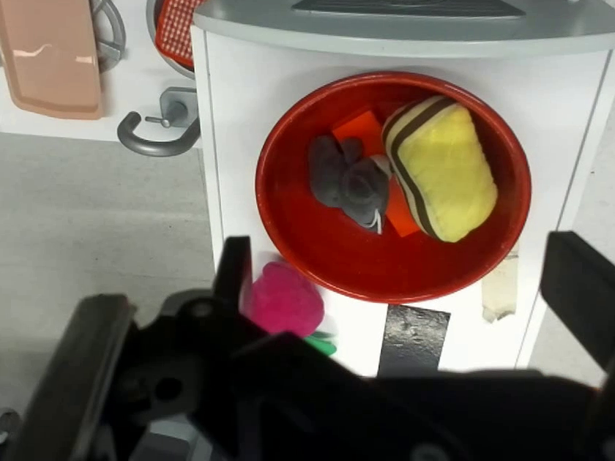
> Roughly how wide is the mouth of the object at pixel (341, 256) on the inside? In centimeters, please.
14.8
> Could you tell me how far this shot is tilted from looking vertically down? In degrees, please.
36
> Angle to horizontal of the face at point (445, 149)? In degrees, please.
20
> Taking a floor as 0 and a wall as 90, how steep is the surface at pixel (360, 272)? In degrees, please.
58
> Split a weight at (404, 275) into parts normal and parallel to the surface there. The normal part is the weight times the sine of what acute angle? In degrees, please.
39
